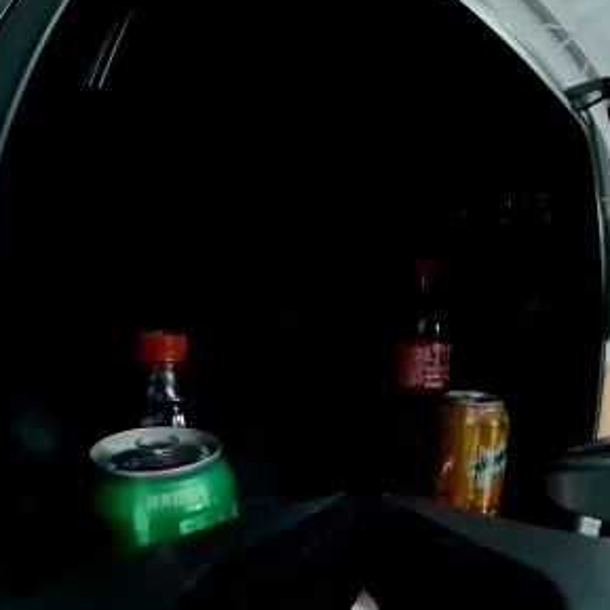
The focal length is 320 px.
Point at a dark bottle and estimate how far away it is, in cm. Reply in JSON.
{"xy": [421, 351], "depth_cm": 28.2}
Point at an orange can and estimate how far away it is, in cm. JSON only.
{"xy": [471, 427], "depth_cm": 22.9}
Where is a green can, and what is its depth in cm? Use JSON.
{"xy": [167, 482], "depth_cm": 9.5}
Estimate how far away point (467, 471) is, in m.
0.226
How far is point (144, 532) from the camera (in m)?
0.085
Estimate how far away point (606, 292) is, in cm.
21.7
